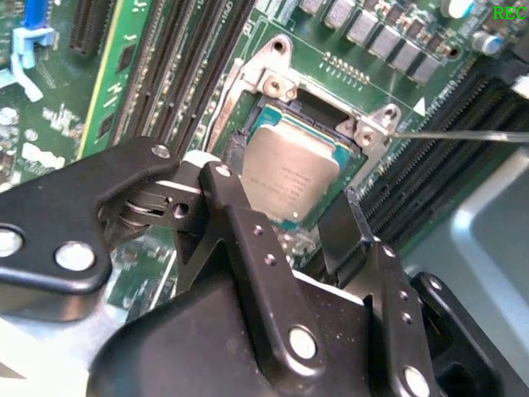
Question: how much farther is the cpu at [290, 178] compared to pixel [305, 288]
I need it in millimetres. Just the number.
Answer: 72

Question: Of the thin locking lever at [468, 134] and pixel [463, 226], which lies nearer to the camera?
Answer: thin locking lever at [468, 134]

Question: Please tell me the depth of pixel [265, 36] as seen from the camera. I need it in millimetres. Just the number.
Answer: 130

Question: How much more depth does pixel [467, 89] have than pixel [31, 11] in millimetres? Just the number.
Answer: 20

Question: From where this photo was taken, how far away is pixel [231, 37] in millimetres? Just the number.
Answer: 129

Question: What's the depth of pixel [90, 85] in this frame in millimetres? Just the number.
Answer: 142

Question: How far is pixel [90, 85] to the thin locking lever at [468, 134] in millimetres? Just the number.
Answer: 148

